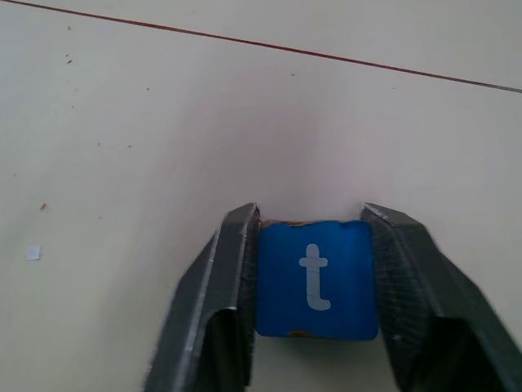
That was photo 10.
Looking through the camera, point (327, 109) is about 12.8cm away.
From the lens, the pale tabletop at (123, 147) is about 12.1cm away.
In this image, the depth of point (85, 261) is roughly 10.2cm.
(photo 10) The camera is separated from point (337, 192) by 11.2cm.
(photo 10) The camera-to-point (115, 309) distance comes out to 9.6cm.
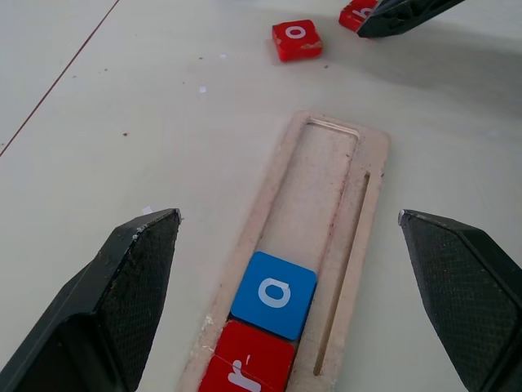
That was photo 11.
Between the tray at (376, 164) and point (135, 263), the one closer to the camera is point (135, 263).
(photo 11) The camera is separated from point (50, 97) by 20.7cm.
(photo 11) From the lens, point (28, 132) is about 19.4cm away.
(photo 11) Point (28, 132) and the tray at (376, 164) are 20.6cm apart.
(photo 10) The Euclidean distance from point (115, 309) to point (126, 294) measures 0.5cm.
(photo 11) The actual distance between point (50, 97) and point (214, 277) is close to 16.4cm.
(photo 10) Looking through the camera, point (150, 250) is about 10.3cm away.
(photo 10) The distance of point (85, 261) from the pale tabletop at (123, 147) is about 4.4cm.
